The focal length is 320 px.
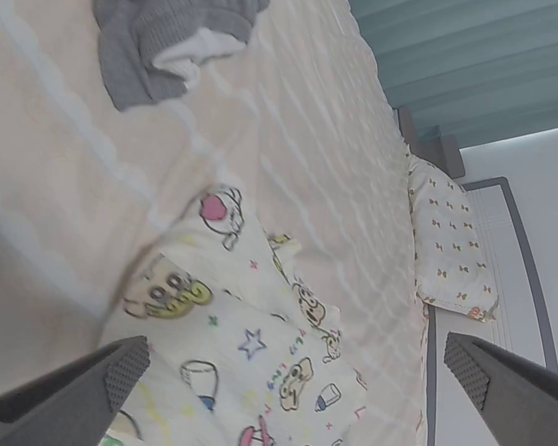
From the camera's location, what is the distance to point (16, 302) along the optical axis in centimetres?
13.4

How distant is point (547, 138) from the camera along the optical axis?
1369 millimetres

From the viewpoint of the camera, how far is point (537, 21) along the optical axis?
39.51 inches

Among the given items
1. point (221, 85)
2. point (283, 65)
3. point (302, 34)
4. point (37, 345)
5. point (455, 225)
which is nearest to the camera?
point (37, 345)

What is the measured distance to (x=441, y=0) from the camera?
3.586ft

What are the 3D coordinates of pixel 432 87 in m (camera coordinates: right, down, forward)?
(0.802, -0.698, 1.463)

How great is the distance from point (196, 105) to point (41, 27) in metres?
0.139

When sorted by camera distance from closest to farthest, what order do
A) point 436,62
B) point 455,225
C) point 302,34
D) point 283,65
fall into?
point 283,65
point 302,34
point 455,225
point 436,62

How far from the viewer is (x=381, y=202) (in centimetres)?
78.5

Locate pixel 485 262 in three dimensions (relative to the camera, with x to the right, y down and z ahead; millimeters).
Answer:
(813, 175, 1127)

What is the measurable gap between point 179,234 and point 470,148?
1.886m

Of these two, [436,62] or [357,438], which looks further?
[436,62]

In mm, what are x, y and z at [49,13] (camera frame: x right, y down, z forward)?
(-152, -130, 154)

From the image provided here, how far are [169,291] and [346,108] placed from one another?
607 millimetres

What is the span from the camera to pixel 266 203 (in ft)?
1.080

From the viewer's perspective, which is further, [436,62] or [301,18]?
[436,62]

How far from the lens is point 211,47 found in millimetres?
248

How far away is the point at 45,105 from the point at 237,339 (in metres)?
0.189

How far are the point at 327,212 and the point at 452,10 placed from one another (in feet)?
4.350

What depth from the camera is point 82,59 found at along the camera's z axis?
0.584 feet

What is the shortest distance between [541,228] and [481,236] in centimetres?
27.2

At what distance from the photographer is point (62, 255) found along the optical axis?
0.526 ft
